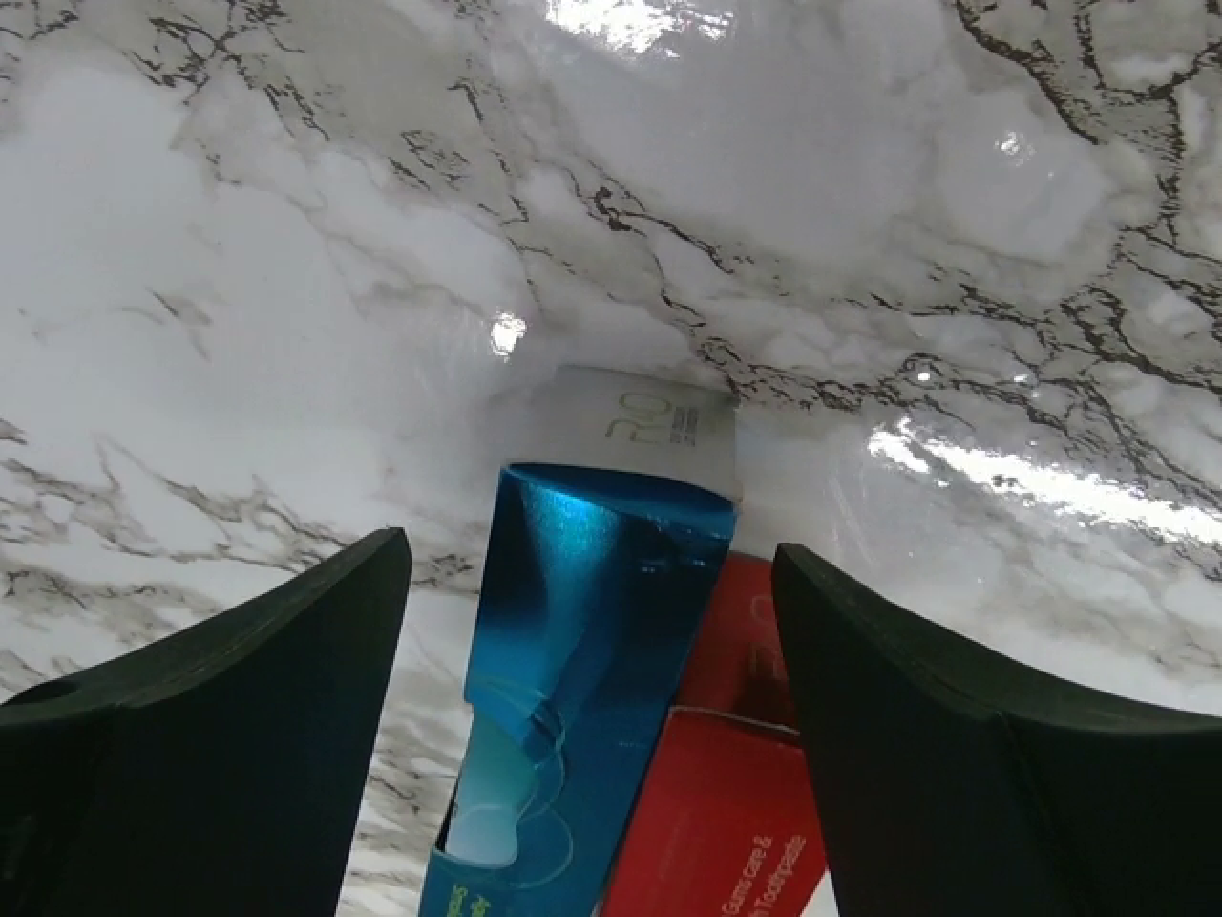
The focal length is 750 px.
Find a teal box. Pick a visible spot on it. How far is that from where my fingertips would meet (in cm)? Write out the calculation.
Where the fingertips would meet: pixel (584, 562), depth ≈ 14.9 cm
Teal box: pixel (613, 520), depth ≈ 12.0 cm
Forward = object depth − fingertip depth = 12.0 − 14.9 = -2.9 cm
Right of the fingertips ≈ 0.6 cm
Down from the fingertips ≈ -1.0 cm
Straight-line distance = √(forward² + right² + down²) = √((-2.9)² + 0.6² + (-1.0)²) = 3.1 cm
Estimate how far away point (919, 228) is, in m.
0.140
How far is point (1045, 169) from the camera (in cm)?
13.2
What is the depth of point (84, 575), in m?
0.213
